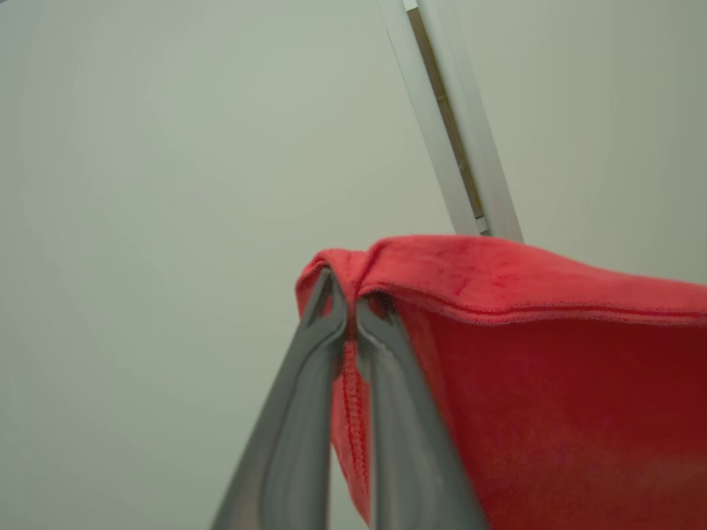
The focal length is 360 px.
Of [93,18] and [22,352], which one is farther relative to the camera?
[22,352]

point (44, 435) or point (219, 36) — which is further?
point (44, 435)

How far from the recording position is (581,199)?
1.571 feet

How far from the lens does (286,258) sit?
48.5 centimetres

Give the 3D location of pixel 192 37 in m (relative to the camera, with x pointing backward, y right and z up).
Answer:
(-0.451, -0.214, 0.305)

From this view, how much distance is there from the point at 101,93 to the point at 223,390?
446 mm

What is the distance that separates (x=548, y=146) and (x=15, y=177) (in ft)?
2.425

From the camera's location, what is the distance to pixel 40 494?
0.520 metres

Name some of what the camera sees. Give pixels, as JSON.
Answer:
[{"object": "red garment", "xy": [567, 367]}]

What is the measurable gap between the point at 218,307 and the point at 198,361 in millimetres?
83

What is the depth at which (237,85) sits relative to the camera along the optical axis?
18.11 inches

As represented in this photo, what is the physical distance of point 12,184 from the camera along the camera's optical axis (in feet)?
1.547

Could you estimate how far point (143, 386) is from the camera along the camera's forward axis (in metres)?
0.500

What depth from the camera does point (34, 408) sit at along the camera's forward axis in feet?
1.651

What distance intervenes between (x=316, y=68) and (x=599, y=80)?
0.369m

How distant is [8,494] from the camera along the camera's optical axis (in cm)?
52.0

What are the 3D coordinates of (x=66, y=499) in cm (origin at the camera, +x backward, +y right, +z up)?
(-52.2, -44.2, -36.4)

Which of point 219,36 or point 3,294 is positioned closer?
point 219,36
